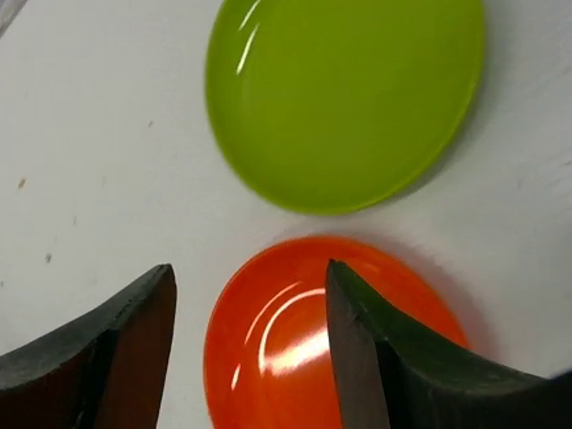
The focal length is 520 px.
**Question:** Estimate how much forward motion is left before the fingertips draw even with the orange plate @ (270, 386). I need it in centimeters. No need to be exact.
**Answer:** 3

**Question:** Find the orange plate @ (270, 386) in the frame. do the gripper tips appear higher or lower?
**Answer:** higher

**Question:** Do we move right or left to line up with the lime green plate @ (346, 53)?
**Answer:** right

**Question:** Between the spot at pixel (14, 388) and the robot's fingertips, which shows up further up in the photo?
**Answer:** the robot's fingertips

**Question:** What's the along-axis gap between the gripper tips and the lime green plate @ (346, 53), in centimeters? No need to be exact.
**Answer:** 15

